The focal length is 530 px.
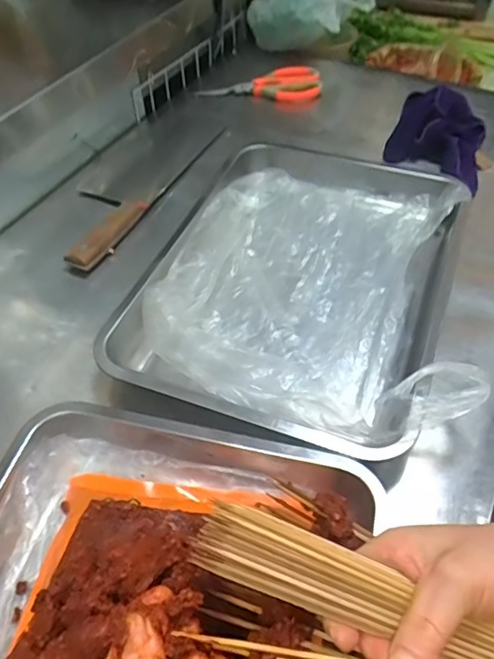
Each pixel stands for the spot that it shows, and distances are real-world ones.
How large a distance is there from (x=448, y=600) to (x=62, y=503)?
0.300 m

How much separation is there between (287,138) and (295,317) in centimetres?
37.7

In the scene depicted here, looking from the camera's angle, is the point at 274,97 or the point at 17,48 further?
the point at 17,48

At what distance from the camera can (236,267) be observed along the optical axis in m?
0.585

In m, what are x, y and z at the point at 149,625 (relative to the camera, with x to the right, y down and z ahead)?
(-0.044, 0.135, 0.241)

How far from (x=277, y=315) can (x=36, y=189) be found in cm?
38.3

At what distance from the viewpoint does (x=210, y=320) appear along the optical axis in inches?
21.26

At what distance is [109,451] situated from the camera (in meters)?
0.446

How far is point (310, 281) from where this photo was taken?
572 mm

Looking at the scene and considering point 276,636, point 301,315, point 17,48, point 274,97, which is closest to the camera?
point 276,636

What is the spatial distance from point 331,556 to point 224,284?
13.35 inches

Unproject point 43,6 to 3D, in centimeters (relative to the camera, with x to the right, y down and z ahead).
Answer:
(-32.6, -51.8, 85.2)

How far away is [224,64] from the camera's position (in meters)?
0.980

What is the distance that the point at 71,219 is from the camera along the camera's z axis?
25.66 inches

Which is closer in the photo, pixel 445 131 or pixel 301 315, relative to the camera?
pixel 301 315

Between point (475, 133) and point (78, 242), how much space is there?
0.538 meters

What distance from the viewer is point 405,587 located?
0.902ft

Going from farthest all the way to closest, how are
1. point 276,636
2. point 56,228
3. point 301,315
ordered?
point 56,228 → point 301,315 → point 276,636

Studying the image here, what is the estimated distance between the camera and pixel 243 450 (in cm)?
41.6

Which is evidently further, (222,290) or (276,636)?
(222,290)

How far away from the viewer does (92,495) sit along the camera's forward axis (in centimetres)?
41.7

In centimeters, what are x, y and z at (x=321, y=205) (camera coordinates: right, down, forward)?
(9.0, -15.0, 64.4)

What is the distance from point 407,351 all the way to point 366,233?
18.6 cm
